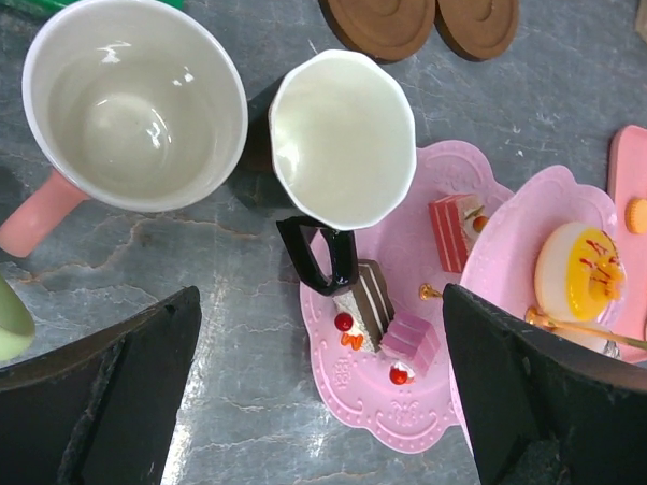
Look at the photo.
Q: Depth to the point at (130,333), please.
A: 99 mm B: 174 mm
A: A: 99 mm
Q: Compared to the point at (6,296), how much farther from the lens is the point at (43,163)?
A: 57 mm B: 26 mm
A: A: 57 mm
Q: Please compute the straight-line distance between the point at (331,455) and the pink mug near (137,101).
A: 576 mm B: 294 mm C: 2208 mm D: 1128 mm
A: B: 294 mm
Q: Estimate depth: the pink mug near (137,101).
A: 134 mm B: 246 mm
A: B: 246 mm
Q: From the viewpoint of this shot, is the point at (331,455) under 200 mm away?
A: Yes B: No
A: B: No
Q: Is the point at (537,475) nearer the camera than the point at (615,455) is?
A: Yes B: No
A: B: No
